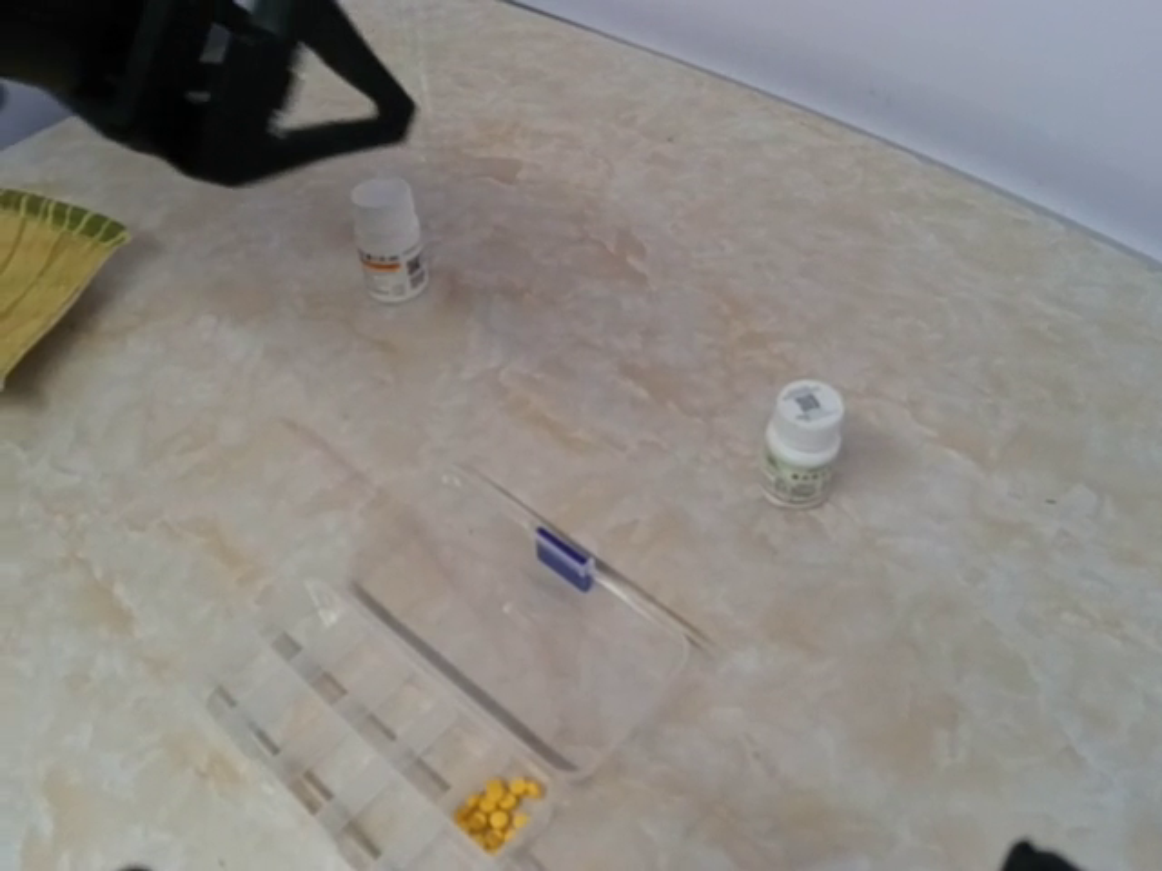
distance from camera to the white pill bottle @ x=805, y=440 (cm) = 34.2
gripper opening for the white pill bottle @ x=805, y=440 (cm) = 2.9
